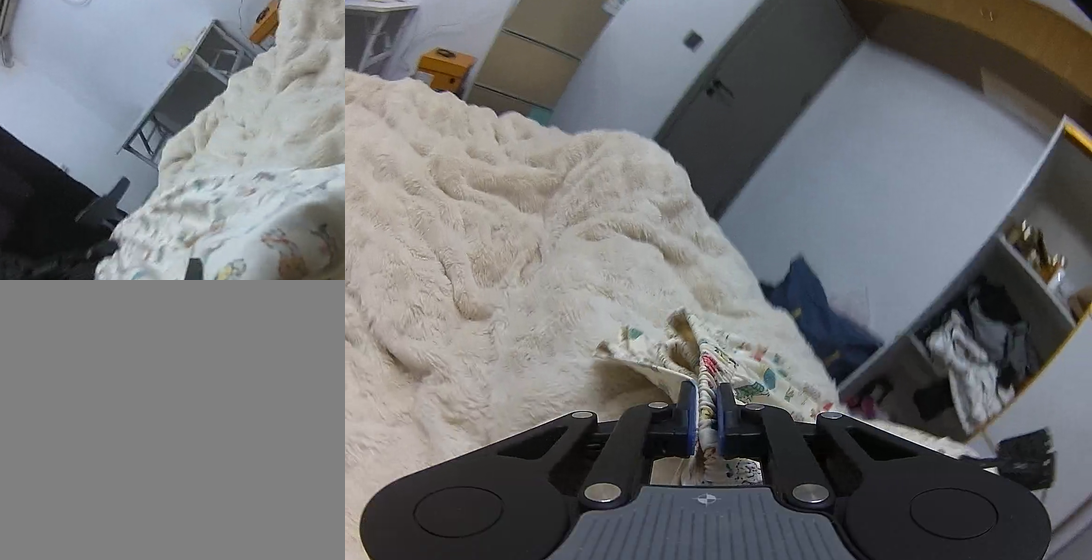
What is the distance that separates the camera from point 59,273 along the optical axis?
1.522 feet

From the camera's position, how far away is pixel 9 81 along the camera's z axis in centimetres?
308.8

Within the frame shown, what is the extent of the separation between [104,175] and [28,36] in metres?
1.32

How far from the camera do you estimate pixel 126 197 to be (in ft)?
9.29

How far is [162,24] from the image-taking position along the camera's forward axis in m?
2.47

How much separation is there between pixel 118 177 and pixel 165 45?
1.05 metres

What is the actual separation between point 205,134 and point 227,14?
3.491ft

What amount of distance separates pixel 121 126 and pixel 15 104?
35.24 inches

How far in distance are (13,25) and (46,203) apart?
5.080ft

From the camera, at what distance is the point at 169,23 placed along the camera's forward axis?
2454 millimetres

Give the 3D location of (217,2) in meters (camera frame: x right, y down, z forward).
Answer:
(0.252, -0.815, 2.224)

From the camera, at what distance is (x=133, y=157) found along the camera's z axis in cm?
297.6

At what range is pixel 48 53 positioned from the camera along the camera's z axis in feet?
10.00

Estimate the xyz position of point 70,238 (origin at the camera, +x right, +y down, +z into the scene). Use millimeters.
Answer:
(-657, 616, 2402)

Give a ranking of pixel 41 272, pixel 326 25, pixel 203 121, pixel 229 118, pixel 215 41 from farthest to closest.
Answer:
1. pixel 215 41
2. pixel 203 121
3. pixel 229 118
4. pixel 326 25
5. pixel 41 272

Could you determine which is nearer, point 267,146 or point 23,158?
point 267,146

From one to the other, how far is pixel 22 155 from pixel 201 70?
1.38 metres

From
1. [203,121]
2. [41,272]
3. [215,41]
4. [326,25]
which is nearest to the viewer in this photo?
[41,272]

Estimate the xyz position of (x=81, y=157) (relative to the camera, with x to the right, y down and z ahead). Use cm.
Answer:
(-69.3, 12.4, 294.8)

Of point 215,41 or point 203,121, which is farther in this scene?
point 215,41

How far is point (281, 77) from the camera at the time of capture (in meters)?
0.64

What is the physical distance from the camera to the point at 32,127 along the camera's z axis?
2.93 meters

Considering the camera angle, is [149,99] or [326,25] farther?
[149,99]
